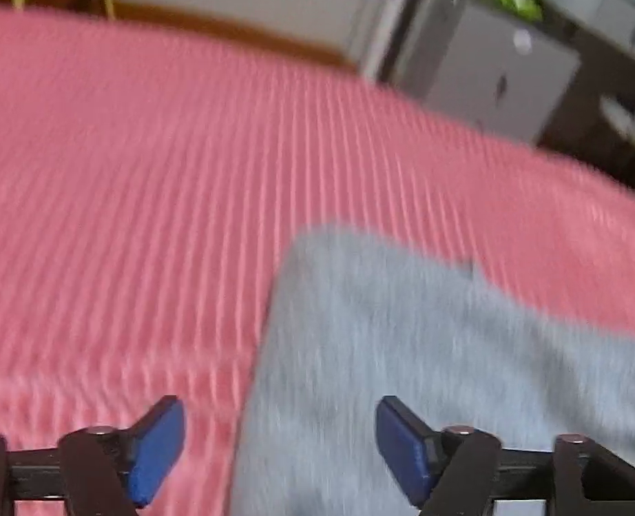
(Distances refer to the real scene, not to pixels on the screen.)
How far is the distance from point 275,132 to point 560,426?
1.123ft

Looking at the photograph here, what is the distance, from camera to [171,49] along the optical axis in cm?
52.6

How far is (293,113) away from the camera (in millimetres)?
501

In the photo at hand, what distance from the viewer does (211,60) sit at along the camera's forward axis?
1.749 feet

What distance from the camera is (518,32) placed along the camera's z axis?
1.38m

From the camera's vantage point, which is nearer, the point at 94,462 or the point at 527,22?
the point at 94,462

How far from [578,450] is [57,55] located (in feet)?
1.82

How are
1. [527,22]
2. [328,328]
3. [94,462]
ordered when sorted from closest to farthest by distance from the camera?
[94,462]
[328,328]
[527,22]

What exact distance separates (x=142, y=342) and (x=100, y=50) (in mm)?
368

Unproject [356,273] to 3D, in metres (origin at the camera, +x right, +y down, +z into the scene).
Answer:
(0.024, 0.010, 0.324)

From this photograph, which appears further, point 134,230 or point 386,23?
point 386,23

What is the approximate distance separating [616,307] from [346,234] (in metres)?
0.30

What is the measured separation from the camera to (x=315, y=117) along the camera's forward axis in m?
0.51

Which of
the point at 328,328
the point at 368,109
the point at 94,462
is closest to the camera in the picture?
the point at 94,462

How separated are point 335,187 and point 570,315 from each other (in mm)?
235

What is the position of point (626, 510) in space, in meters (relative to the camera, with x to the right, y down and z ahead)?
(0.050, 0.039, 0.064)

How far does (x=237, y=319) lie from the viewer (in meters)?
0.31

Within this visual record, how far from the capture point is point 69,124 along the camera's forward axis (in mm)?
391

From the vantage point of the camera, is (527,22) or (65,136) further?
(527,22)

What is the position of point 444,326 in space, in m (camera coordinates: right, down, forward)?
(0.078, 0.041, 0.307)

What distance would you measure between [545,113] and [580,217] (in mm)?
1181

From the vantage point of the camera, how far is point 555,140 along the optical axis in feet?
5.63

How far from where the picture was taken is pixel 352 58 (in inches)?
72.73
